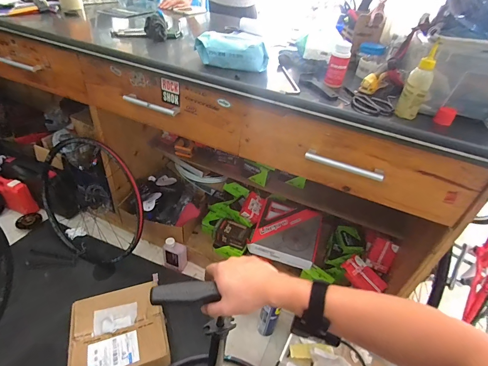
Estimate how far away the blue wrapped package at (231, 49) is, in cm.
73.7
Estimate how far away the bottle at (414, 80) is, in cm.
56.4
